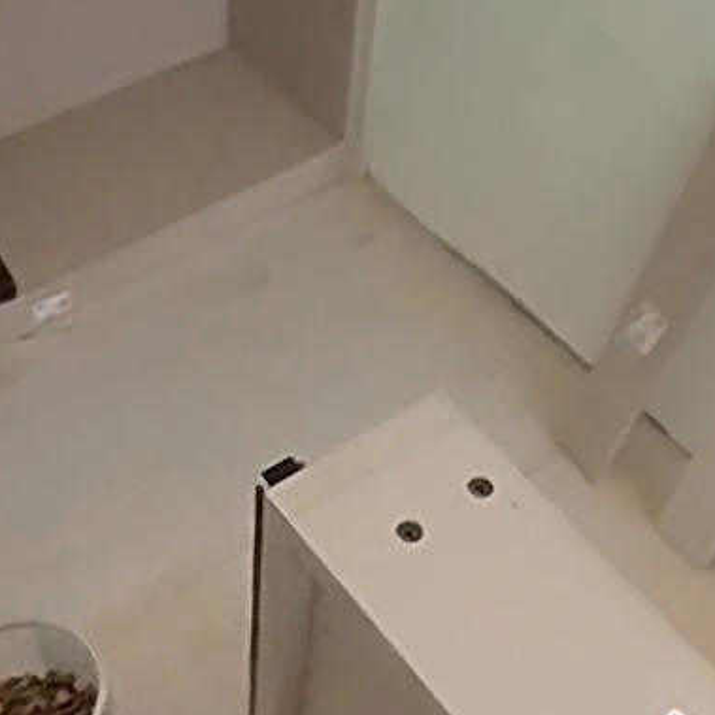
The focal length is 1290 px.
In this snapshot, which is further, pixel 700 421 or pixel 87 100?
pixel 87 100

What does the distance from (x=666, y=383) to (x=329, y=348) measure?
1.658 feet

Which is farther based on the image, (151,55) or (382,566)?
(151,55)

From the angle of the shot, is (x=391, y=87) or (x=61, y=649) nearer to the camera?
(x=61, y=649)

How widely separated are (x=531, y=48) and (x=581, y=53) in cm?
8.0

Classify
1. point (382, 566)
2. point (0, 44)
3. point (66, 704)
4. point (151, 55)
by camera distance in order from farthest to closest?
point (151, 55) > point (0, 44) > point (66, 704) > point (382, 566)

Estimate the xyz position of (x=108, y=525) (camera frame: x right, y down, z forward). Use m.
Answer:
(-0.334, 0.225, 1.712)

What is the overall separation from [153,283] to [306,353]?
0.837ft

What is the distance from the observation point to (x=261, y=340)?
6.267ft

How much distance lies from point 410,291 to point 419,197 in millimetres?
196

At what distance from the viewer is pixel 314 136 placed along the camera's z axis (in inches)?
93.00

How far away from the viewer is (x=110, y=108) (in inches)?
85.19

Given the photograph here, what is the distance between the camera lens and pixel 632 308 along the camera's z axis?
168.9 centimetres

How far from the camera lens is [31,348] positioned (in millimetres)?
1821

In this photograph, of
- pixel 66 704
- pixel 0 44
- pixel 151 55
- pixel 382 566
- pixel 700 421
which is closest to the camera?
pixel 382 566

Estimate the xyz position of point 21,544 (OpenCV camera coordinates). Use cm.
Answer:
(-42.9, 23.9, 162.7)

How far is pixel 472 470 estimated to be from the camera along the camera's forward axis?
1.887ft

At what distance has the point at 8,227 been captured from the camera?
2.058 metres

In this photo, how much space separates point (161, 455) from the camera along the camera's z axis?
1775 millimetres

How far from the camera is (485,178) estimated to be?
84.64 inches

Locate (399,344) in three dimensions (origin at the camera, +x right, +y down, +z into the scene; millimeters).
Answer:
(63, -20, 1966)

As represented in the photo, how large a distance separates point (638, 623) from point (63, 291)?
1.446 meters

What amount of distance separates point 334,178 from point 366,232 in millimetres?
110
